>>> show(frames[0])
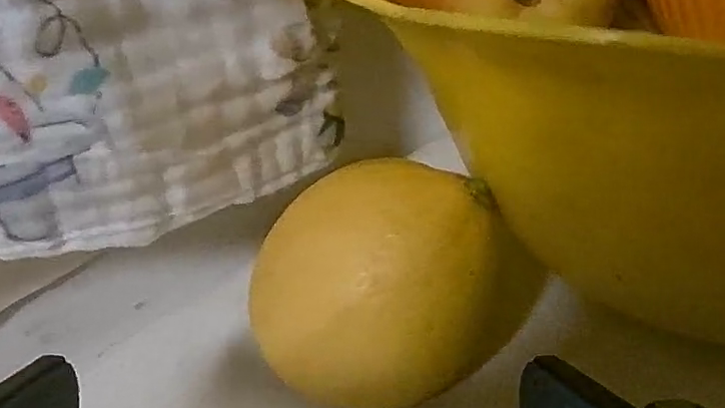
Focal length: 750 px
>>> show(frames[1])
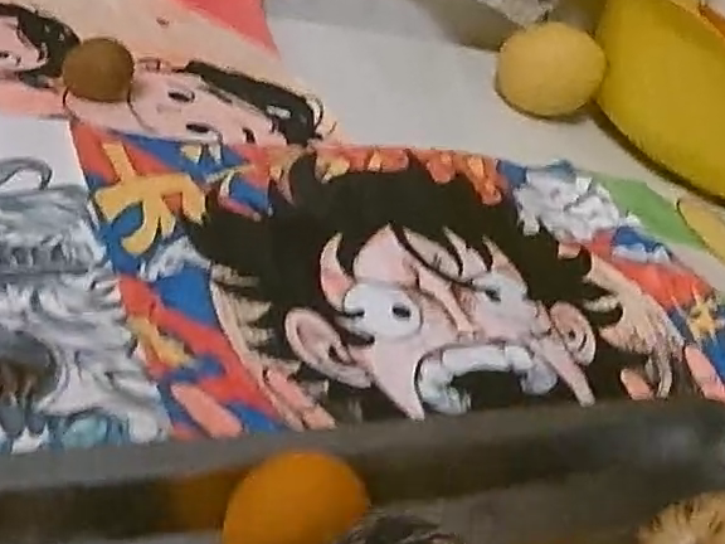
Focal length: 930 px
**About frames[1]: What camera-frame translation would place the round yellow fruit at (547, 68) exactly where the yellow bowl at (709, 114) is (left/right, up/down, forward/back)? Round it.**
Right: 4 inches, down: 1 inch and back: 1 inch.

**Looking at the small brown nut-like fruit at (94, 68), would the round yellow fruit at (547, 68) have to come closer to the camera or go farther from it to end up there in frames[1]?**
Closer.

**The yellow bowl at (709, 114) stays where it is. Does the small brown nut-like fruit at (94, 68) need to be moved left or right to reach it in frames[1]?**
Right.

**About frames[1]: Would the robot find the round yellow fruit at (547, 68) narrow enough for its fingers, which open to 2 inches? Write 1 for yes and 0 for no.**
0

